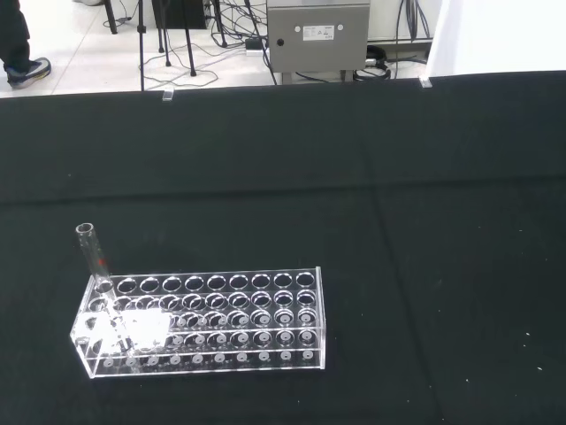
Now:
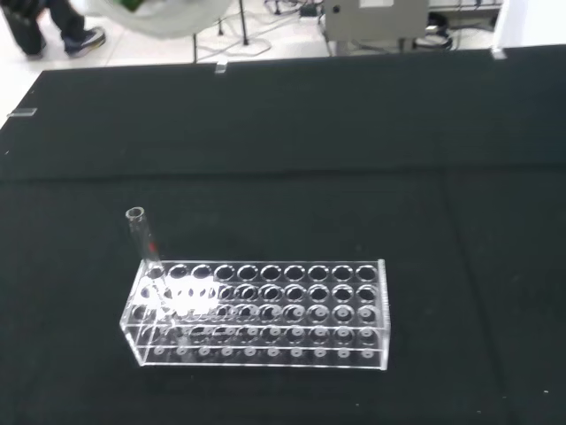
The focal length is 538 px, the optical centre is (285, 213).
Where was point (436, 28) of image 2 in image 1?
[375, 61]
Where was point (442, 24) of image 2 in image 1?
[381, 57]
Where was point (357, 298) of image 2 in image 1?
[297, 303]
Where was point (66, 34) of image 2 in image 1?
[10, 66]
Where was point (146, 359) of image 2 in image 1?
[96, 372]
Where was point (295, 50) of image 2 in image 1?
[242, 81]
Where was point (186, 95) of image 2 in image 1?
[133, 121]
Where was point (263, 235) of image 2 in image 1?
[209, 251]
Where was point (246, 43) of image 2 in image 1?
[193, 74]
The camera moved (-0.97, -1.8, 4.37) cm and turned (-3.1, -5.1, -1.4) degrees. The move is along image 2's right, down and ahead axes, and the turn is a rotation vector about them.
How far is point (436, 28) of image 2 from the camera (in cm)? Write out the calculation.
Same point in image 1: (375, 61)
Lens distortion: small
Corrected for the turn = (375, 61) rotated by (3.1, 5.1, 1.4) degrees = (431, 29)
Parallax in x = 431 - 436 = -5 px, too small to triangulate
Estimated depth ≈ 251.3 cm
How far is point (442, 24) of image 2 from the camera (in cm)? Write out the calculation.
Same point in image 1: (381, 57)
Lens distortion: small
Corrected for the turn = (381, 57) rotated by (3.1, 5.1, 1.4) degrees = (438, 24)
Parallax in x = 438 - 442 = -4 px, too small to triangulate
Estimated depth ≈ 251.3 cm
